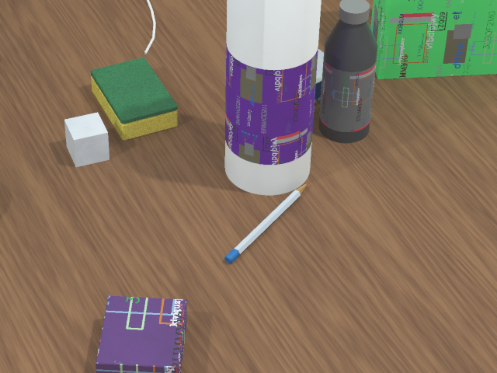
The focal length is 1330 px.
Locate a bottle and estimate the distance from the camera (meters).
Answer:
(348, 75), 1.354 meters

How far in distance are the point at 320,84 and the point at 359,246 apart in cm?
23.1

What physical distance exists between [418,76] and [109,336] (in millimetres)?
531

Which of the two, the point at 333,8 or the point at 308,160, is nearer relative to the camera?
the point at 308,160

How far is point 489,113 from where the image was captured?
1455mm

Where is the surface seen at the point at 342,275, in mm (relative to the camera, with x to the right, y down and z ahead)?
(89, 84, 1260)

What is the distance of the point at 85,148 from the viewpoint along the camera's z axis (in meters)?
1.361

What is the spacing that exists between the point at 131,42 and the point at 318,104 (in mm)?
240

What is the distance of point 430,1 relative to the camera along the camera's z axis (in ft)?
4.713

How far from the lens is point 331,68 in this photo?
135.8 centimetres

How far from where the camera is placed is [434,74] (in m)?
1.502

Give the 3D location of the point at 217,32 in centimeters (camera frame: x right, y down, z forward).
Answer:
(-3.7, -18.1, 156.4)

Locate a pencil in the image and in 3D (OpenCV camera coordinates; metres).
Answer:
(264, 224), at (0.016, 0.037, 1.299)

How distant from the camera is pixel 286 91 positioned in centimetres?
126.2

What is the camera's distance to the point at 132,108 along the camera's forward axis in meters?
1.403

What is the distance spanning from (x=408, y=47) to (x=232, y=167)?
267 millimetres

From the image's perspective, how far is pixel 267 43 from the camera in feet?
4.018

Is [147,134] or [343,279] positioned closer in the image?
[343,279]
